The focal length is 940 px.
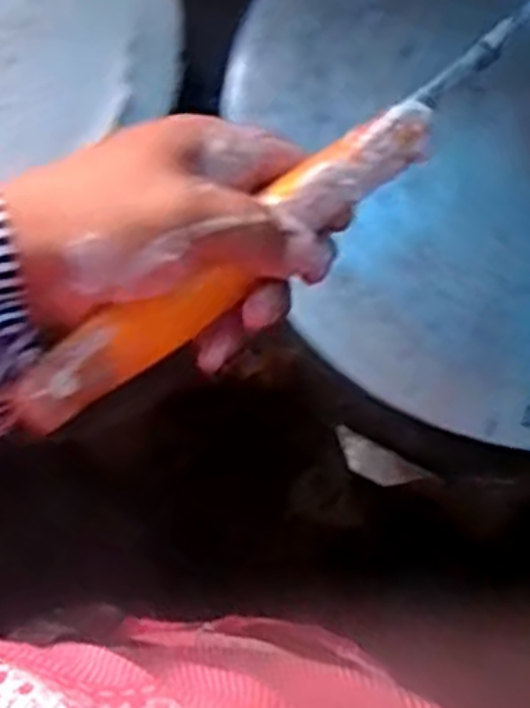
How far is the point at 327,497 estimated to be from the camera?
1331 millimetres

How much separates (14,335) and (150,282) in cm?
4.7

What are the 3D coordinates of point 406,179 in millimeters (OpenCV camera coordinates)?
(78, -96, 512)

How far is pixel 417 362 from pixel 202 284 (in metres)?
0.196

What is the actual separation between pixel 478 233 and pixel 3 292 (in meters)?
0.281

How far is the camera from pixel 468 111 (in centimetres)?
51.6

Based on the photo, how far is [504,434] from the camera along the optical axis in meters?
0.490

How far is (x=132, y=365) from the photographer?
0.330m

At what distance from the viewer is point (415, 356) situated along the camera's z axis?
19.41 inches

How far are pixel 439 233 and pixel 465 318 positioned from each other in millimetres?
51

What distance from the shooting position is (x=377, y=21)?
1.824 feet

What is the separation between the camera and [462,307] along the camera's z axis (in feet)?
1.607

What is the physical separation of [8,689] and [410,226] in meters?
0.325

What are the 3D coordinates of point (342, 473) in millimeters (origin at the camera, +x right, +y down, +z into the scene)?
(112, 169, 1328)

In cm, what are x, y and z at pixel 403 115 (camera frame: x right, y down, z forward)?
(5.2, -8.9, 34.7)

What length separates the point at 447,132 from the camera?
51.3 centimetres

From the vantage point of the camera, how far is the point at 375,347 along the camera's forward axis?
0.501m
